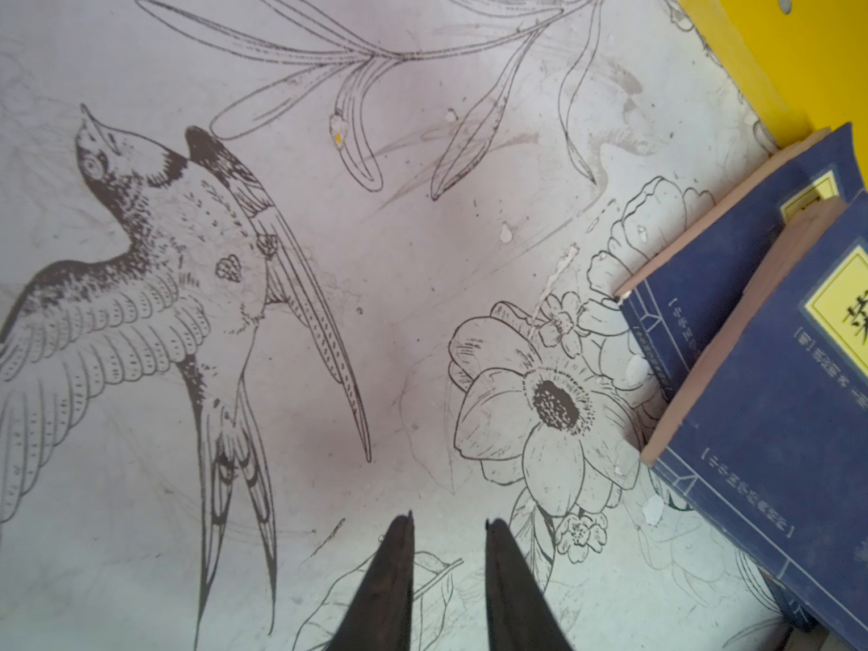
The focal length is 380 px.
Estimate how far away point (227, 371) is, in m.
0.115
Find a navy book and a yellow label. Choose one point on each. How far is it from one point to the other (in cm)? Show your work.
Navy book: pixel (680, 298), depth: about 16.0 cm
Yellow label: pixel (858, 305), depth: about 15.4 cm
Difference across the image: about 6.9 cm
Depth difference = 16.0 - 15.4 = 0.6 cm
Total distance = sqrt(difference across the image^2 + depth difference^2) = sqrt(6.9^2 + 0.6^2) = 6.9 cm
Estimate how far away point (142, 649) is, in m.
0.107
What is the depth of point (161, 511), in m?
0.109
